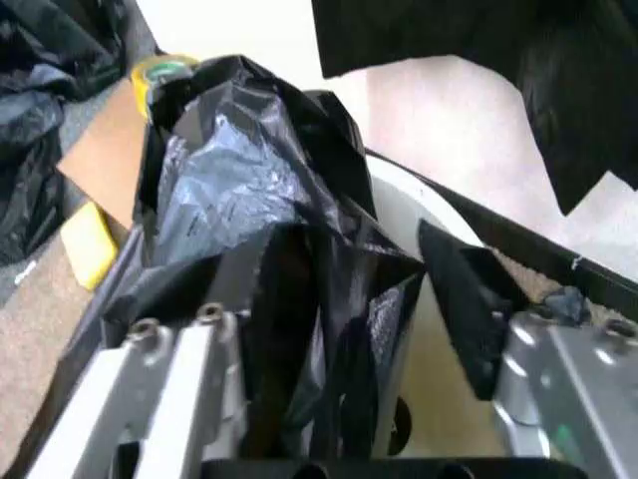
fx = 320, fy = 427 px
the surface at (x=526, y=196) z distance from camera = 40.1 centimetres
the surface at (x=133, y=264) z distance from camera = 20.1 centimetres
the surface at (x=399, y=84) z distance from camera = 40.9 centimetres
